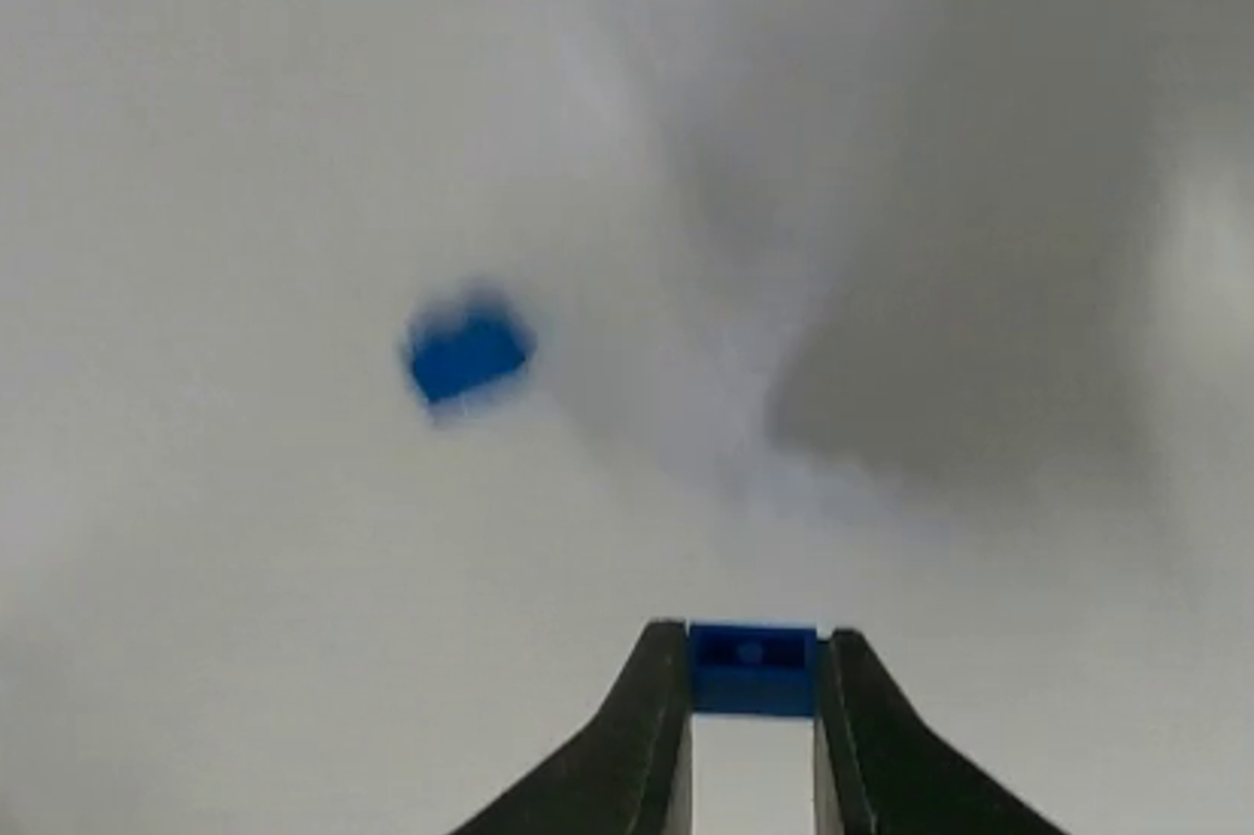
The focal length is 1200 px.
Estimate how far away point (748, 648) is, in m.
0.140
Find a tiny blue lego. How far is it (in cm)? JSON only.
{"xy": [745, 669], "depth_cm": 13.7}
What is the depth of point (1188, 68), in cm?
12.9
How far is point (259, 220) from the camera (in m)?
0.169
